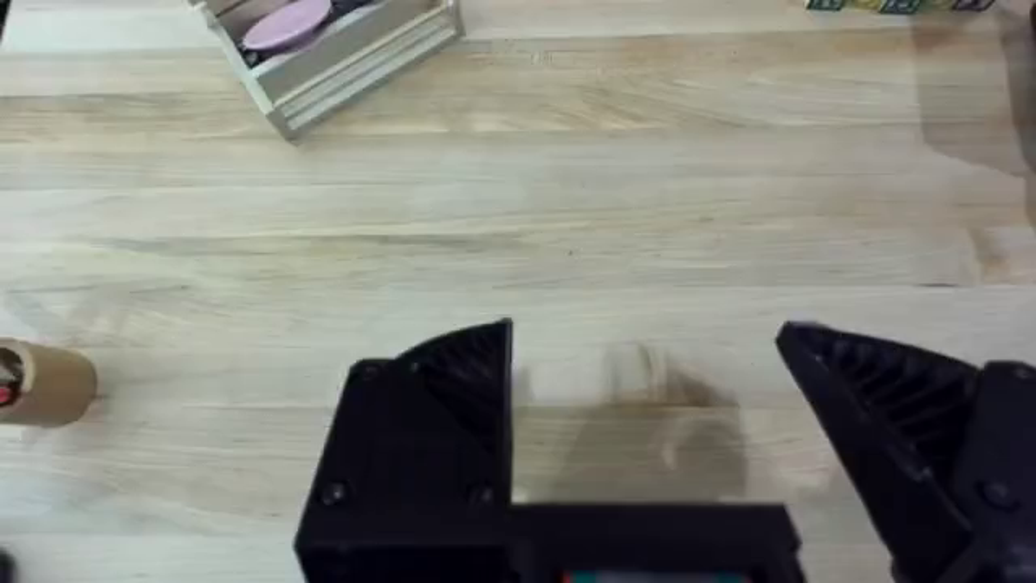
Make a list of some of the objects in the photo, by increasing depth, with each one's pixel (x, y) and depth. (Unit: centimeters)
- brown cardboard cup: [59, 384], 43.2 cm
- gray wooden crate: [360, 51], 50.8 cm

